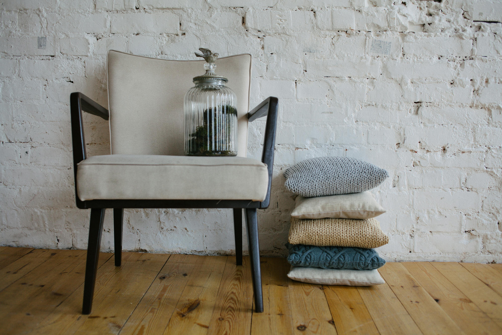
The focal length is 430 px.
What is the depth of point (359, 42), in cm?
176.8
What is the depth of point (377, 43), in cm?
176.3
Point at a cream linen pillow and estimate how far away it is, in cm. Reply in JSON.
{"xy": [336, 276], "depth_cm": 150.8}
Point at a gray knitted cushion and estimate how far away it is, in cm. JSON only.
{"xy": [332, 176], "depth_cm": 154.4}
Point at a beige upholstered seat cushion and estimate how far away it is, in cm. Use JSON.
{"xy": [170, 177], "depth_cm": 121.0}
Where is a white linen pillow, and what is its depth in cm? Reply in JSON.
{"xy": [338, 207], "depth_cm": 151.0}
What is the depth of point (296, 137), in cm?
180.6
